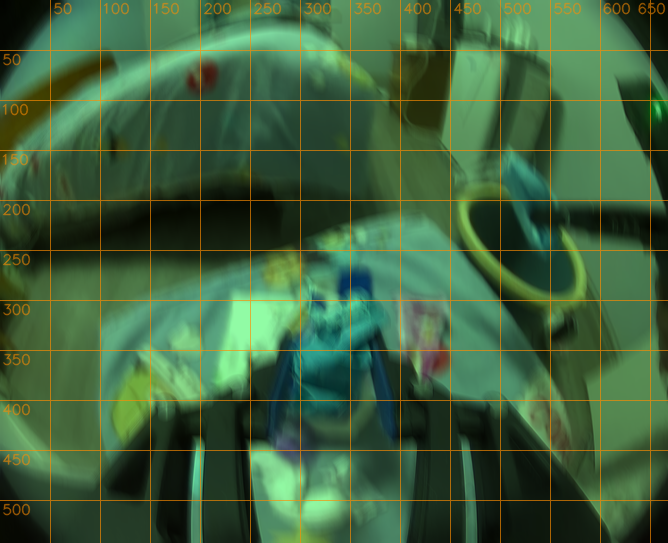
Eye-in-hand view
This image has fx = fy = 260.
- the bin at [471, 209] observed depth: 15 inches
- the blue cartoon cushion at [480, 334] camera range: 10 inches
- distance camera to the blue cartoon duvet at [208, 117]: 16 inches
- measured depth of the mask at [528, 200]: 6 inches
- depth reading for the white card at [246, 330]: 10 inches
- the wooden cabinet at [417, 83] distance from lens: 40 inches
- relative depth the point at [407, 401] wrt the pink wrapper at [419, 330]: -7 inches
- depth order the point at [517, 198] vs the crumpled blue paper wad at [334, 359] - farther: the point at [517, 198]
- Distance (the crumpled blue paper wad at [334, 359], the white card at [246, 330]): 7 inches
